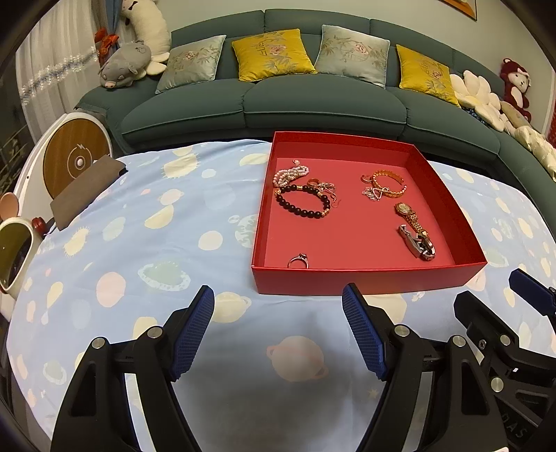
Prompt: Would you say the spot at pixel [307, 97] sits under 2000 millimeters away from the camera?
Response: Yep.

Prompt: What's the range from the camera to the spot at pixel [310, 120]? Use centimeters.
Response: Around 77.6 centimeters.

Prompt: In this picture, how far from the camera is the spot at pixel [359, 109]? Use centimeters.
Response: It's about 72.1 centimeters away.

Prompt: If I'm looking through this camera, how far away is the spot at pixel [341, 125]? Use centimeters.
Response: It's about 77.9 centimeters away.

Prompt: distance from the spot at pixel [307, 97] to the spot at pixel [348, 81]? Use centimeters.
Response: ~32.5 centimeters

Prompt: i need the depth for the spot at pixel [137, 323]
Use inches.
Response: Maybe 6.7 inches.

